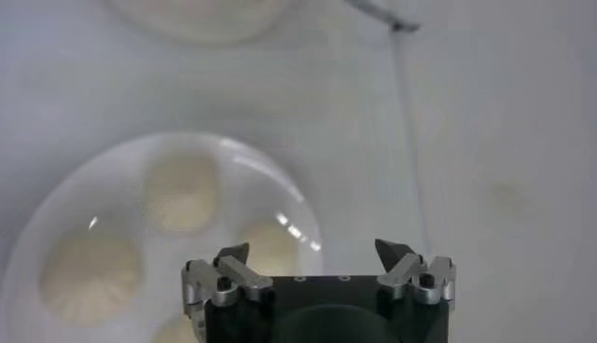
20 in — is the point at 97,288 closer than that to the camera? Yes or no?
yes
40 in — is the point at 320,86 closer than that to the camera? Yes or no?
yes
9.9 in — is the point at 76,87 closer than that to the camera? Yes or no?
no
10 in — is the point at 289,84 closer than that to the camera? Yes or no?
no
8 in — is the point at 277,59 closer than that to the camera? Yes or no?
no
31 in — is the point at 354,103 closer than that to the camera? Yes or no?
yes
